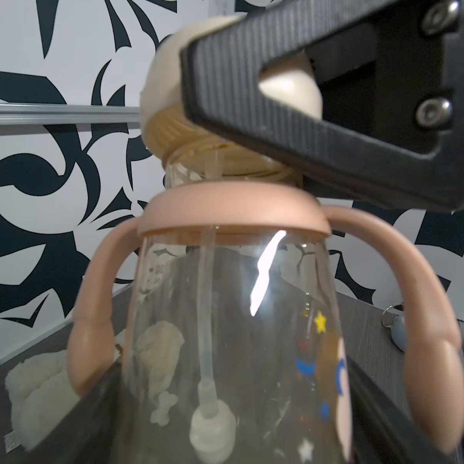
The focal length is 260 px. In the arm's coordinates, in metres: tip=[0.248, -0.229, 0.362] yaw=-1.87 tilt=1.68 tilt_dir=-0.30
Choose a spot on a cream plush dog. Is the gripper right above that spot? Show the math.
Cream plush dog: pixel (39, 385)
Where the gripper would land: (229, 370)
Gap right in the picture: about -0.228 m
Gap up in the picture: about 0.164 m (as if seen from straight overhead; perspective puts the point's pixel below the landing spot)
Picture right, in the arm's axes = (cos(yaw), sin(yaw)) = (cos(-1.87), sin(-1.87)) = (-0.295, -0.956)
Picture up, in the arm's axes = (-sin(yaw), cos(yaw)) = (0.956, -0.295)
Move = gap right * picture right + gap up * picture up = -0.228 * (-0.295, -0.956) + 0.164 * (0.956, -0.295) = (0.224, 0.170) m
New position = tip + move = (0.248, -0.229) + (0.224, 0.170) = (0.472, -0.059) m
Length of the move = sqrt(0.224^2 + 0.170^2) = 0.281 m
Lined up (within 0.02 m)? 0.281 >= 0.02, so no
